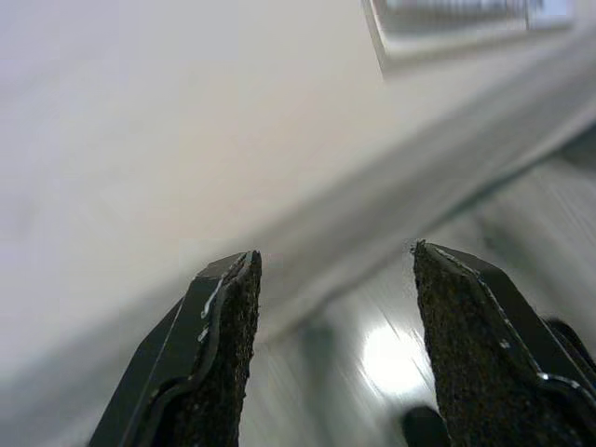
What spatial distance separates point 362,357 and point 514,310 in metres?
0.628

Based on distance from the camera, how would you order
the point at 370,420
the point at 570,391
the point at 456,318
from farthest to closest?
the point at 370,420, the point at 456,318, the point at 570,391

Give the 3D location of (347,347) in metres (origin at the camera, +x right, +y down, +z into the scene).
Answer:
(0.081, 0.215, 0.663)

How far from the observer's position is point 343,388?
25.45 inches

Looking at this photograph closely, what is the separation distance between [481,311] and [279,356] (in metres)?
0.650

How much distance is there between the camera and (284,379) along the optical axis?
66.5 centimetres

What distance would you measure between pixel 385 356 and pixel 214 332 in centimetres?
63.6

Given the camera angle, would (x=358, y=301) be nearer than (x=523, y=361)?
No

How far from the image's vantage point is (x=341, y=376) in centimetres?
65.2

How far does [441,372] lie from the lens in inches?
3.38

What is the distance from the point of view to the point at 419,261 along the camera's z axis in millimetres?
105

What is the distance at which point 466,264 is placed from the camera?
3.19 inches

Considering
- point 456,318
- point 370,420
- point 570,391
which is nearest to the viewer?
point 570,391

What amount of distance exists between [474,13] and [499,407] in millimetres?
295

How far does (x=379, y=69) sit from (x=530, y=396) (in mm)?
265

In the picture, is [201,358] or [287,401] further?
[287,401]

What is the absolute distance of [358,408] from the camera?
0.631m

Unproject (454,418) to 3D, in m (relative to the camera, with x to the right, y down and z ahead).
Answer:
(0.032, 0.040, 0.078)

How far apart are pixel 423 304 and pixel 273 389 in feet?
2.038

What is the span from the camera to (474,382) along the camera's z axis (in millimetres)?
71

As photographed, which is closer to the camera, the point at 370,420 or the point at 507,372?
the point at 507,372

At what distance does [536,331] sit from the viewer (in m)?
0.063

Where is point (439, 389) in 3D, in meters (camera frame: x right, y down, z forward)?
(0.032, 0.038, 0.087)
